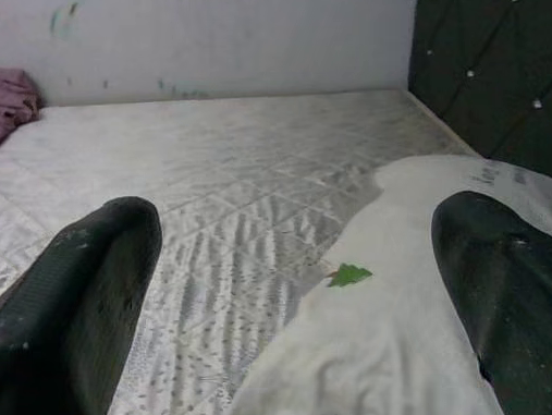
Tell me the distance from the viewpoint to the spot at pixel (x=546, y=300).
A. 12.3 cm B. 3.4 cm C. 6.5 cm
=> C
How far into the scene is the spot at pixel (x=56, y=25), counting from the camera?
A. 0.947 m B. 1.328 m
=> B
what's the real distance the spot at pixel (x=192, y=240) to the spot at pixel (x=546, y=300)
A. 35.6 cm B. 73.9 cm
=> B
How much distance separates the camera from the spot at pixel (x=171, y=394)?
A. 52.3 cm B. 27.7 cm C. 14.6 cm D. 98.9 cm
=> A
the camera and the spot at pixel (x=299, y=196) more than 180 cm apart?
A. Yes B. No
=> B
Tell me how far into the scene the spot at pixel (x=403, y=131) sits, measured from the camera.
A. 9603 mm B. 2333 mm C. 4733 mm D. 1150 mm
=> D
